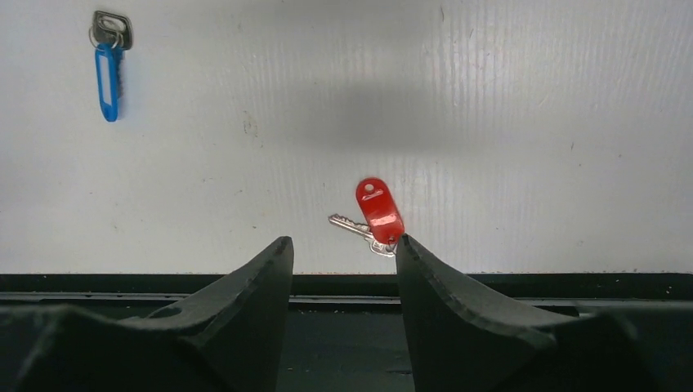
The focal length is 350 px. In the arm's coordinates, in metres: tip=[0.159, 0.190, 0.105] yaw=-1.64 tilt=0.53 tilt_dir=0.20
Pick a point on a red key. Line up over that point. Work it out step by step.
Red key: pixel (373, 196)
Going straight down, the gripper lands at: (366, 176)
Gap right in the image ≈ 0.005 m
Gap up in the image ≈ -0.013 m
Image right, in the arm's axes = (cos(yaw), sin(yaw)) = (cos(-1.64), sin(-1.64)) = (-0.069, -0.998)
Image up, in the arm's axes = (-sin(yaw), cos(yaw)) = (0.998, -0.069)
Move = gap right * image right + gap up * image up = 0.005 * (-0.069, -0.998) + (-0.013) * (0.998, -0.069) = (-0.013, -0.004) m
Target = tip + move = (0.159, 0.190) + (-0.013, -0.004) = (0.146, 0.186) m
Distance to move = sqrt((-0.013)^2 + (-0.004)^2) = 0.014 m
Lined up before the move (within 0.02 m)? 0.014 < 0.02, so yes
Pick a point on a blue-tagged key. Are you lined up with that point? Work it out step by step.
Blue-tagged key: pixel (109, 55)
Going straight down, the gripper lands at: (366, 176)
Gap right in the image ≈ -0.163 m
Gap up in the image ≈ 0.077 m
Image right, in the arm's axes = (cos(yaw), sin(yaw)) = (cos(-1.64), sin(-1.64)) = (-0.069, -0.998)
Image up, in the arm's axes = (-sin(yaw), cos(yaw)) = (0.998, -0.069)
Move = gap right * image right + gap up * image up = -0.163 * (-0.069, -0.998) + 0.077 * (0.998, -0.069) = (0.088, 0.157) m
Target = tip + move = (0.159, 0.190) + (0.088, 0.157) = (0.247, 0.347) m
Distance to move = sqrt(0.088^2 + 0.157^2) = 0.180 m
Lined up (within 0.02 m)? 0.180 >= 0.02, so no
